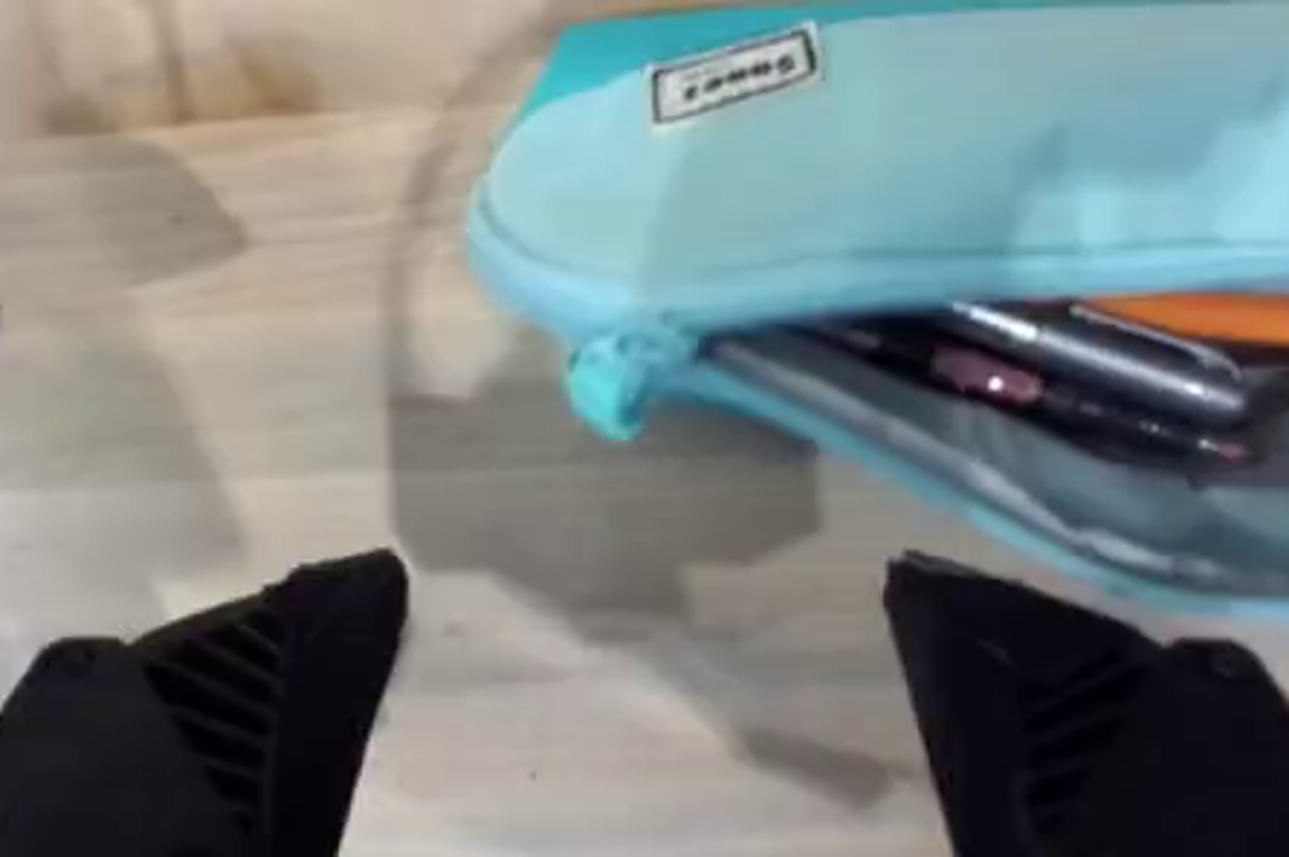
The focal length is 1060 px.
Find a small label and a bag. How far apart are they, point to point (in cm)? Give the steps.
Small label: at (748, 70), depth ≈ 20.4 cm
Bag: at (780, 163), depth ≈ 19.1 cm
Difference across the image ≈ 2.3 cm
Depth difference = 20.4 - 19.1 = 1.3 cm
Straight-line distance = √(difference across the image² + depth difference²) = √(2.3² + 1.3²) = 2.6 cm
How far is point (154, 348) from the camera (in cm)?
28.2
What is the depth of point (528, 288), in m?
0.19
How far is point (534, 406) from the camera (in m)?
0.28
